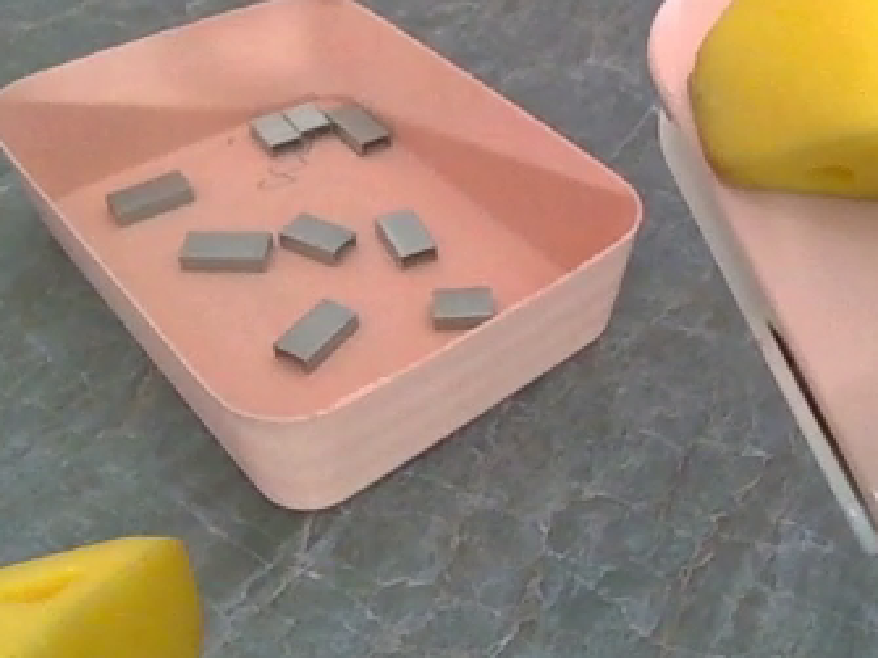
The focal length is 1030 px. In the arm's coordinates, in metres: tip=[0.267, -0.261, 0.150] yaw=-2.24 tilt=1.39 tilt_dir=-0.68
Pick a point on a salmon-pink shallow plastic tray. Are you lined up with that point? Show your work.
Salmon-pink shallow plastic tray: pixel (535, 218)
Where the gripper would land if lowered vertically: below the image
Gap right in the image ≈ -0.014 m
Gap up in the image ≈ 0.213 m
Image right, in the arm's axes = (cos(yaw), sin(yaw)) = (cos(-2.24), sin(-2.24)) = (-0.620, -0.784)
Image up, in the arm's axes = (-sin(yaw), cos(yaw)) = (0.784, -0.620)
Move = gap right × image right + gap up × image up = -0.014 × (-0.620, -0.784) + 0.213 × (0.784, -0.620) = (0.176, -0.121) m
New position = tip + move = (0.267, -0.261) + (0.176, -0.121) = (0.443, -0.382) m
Length of the move = √(0.176² + (-0.121)²) = 0.214 m
Lined up (within 0.02 m)? 0.214 ≥ 0.02, so no
